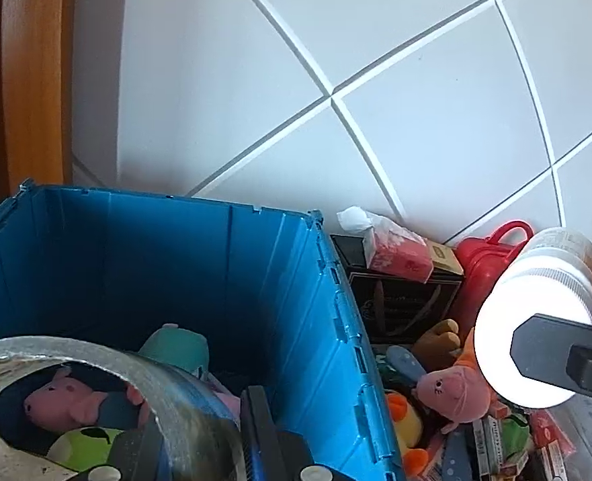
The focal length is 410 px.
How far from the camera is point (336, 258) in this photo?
462mm

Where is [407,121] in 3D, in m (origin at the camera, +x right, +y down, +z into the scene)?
(0.221, -0.229, 0.759)

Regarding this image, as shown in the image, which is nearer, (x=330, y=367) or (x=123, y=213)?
(x=330, y=367)

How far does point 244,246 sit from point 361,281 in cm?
26.1

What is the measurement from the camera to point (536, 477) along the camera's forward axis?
576 millimetres

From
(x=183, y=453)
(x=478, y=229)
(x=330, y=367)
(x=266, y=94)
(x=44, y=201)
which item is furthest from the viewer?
(x=478, y=229)

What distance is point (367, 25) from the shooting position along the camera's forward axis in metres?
0.653

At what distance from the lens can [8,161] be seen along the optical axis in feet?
1.685

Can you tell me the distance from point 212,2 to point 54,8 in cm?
24.9

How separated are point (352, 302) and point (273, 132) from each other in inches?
16.98

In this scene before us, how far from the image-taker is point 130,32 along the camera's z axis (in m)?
0.576

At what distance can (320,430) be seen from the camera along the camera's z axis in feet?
1.115

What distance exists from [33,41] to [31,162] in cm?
19.1

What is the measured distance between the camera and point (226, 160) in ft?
2.418

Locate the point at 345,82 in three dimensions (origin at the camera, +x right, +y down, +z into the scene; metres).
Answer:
(0.098, -0.281, 0.704)

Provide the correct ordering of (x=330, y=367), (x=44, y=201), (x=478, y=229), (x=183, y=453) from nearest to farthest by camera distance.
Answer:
(x=183, y=453) < (x=330, y=367) < (x=44, y=201) < (x=478, y=229)

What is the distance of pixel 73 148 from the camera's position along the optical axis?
0.641m

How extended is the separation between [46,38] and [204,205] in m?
0.333

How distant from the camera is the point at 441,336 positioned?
2.279 feet

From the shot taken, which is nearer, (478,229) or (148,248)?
(148,248)

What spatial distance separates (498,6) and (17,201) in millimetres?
901

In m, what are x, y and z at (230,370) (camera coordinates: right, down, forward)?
(-0.101, 0.208, 0.635)

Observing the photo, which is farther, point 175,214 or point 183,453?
point 175,214
